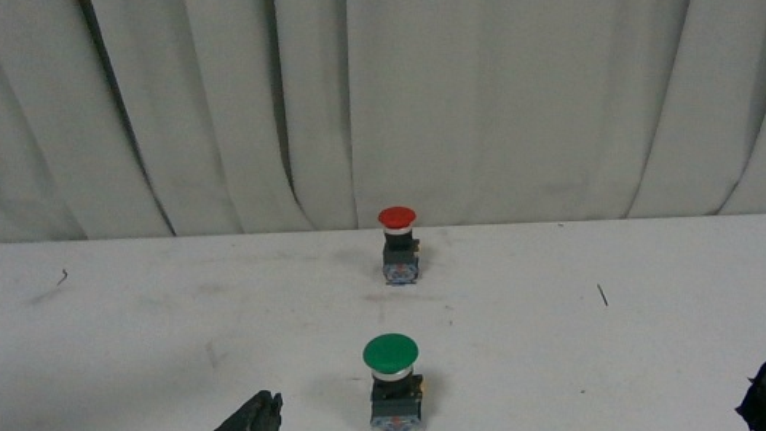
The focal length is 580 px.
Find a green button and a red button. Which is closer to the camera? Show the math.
Green button: at (389, 354), depth: about 40.0 cm
Red button: at (395, 219), depth: about 58.4 cm
Comparison: 40.0 < 58.4
Answer: green button
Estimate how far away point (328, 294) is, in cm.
60.3
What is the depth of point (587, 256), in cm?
65.2
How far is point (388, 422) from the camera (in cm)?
41.6
